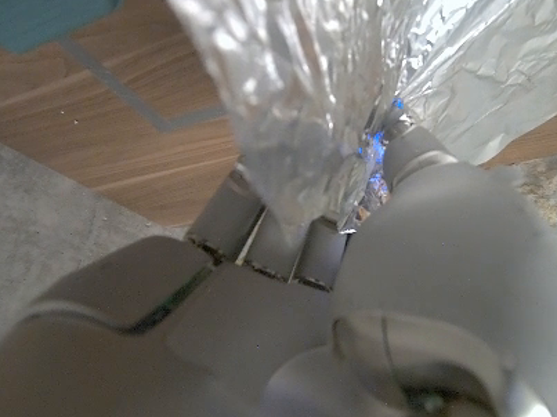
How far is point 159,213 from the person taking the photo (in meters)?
0.65

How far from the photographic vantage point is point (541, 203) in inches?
15.06

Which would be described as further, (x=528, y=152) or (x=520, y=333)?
(x=528, y=152)

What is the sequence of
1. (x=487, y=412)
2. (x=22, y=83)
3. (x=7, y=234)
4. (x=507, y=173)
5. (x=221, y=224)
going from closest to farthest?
(x=487, y=412) → (x=221, y=224) → (x=22, y=83) → (x=507, y=173) → (x=7, y=234)

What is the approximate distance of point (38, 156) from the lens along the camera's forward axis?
0.51 m

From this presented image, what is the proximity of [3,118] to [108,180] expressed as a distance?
5.51 inches

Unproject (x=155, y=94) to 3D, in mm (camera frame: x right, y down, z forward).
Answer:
(-136, -120, 382)

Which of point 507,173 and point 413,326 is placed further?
point 507,173

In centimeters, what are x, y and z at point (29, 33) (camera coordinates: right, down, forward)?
(-18.7, -12.4, 27.6)

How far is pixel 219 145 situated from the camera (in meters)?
0.46

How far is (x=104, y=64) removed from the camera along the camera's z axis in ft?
1.16

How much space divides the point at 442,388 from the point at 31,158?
60.4 cm

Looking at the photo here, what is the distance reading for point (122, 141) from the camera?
46.3 cm

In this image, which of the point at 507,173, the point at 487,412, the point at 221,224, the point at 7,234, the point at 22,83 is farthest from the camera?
the point at 7,234

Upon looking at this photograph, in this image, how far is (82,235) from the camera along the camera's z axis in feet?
1.84

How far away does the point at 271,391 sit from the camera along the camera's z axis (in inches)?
2.05

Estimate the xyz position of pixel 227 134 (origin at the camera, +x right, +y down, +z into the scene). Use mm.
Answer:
(-65, -92, 433)

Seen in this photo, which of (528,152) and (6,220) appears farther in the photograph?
(6,220)

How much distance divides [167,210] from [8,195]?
21.4cm

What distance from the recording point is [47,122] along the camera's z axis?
1.443 feet

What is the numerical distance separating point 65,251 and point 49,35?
13.98 inches

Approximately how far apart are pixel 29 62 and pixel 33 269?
0.27 meters

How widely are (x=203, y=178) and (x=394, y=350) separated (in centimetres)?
50.7
